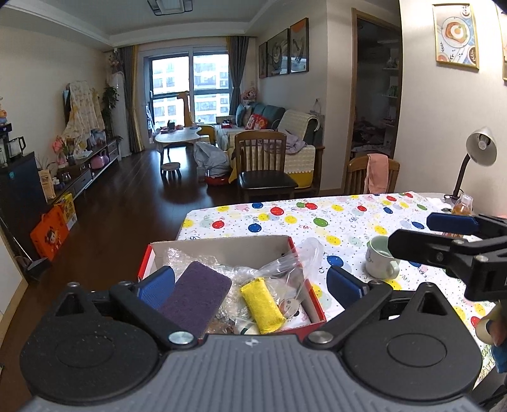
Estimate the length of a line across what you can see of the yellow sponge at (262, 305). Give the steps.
True span ≈ 3.9 cm
Endpoints: (250, 312), (274, 300)
Span in the image = √((274 − 250)² + (312 − 300)²) = 27 px
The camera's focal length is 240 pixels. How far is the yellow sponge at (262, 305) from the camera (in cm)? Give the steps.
Depth = focal length × true span ÷ span in the image = 240 × 3.9 ÷ 27 = 34.7 cm
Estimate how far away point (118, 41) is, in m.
3.017
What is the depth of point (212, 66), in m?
4.225
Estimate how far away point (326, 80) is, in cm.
198.4
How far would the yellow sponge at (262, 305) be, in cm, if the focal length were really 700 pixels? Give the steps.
Depth = focal length × true span ÷ span in the image = 700 × 3.9 ÷ 27 = 101.1 cm
